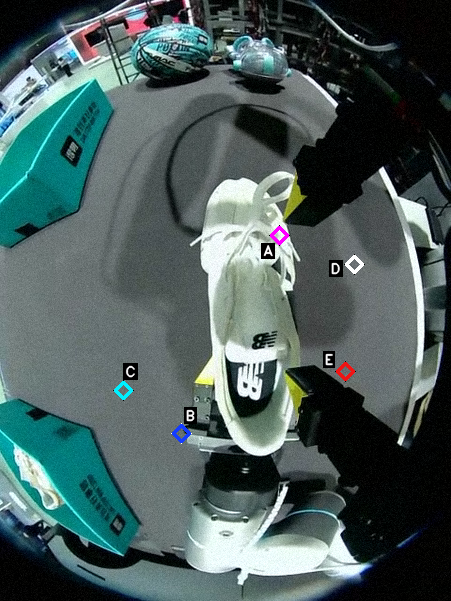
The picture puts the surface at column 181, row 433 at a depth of 9.4 inches.
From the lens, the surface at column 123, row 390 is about 9.8 inches away.
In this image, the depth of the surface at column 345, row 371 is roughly 9.1 inches.
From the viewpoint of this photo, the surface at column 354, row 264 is 9.5 inches away.
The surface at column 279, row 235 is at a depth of 7.9 inches.
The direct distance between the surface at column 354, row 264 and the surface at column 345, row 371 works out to 6.2 inches.
